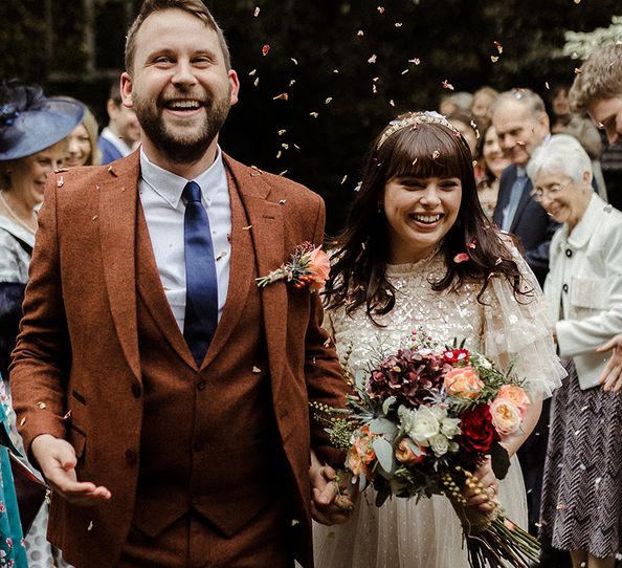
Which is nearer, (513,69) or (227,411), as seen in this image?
(227,411)

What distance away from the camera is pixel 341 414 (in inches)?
122

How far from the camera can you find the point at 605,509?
5.32 meters

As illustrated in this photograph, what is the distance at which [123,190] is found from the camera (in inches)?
115

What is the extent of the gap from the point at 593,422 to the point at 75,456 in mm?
3349

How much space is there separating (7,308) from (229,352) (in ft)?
7.87

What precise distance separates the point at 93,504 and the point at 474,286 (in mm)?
1552

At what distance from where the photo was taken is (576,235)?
18.2 ft

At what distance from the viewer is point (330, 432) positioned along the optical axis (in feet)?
10.2

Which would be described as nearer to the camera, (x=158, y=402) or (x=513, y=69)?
(x=158, y=402)

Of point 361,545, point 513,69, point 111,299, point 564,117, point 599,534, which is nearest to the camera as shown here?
point 111,299

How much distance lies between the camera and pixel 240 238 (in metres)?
2.93

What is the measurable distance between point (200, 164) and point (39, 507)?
7.74ft

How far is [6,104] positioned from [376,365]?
3272 mm

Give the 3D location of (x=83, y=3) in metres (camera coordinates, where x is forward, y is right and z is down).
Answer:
(15.29, -3.32, -4.09)

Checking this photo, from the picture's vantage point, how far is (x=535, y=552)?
10.6ft

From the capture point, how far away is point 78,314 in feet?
9.31

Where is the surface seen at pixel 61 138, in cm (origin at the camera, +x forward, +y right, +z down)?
(529, -127, -73)

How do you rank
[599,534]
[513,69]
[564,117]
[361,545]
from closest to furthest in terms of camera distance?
1. [361,545]
2. [599,534]
3. [564,117]
4. [513,69]

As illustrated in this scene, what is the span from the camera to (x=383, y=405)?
298 cm

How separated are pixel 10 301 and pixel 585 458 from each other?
300 cm

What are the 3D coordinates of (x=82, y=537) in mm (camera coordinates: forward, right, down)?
(2884, -635, 701)

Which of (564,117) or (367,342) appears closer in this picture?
(367,342)
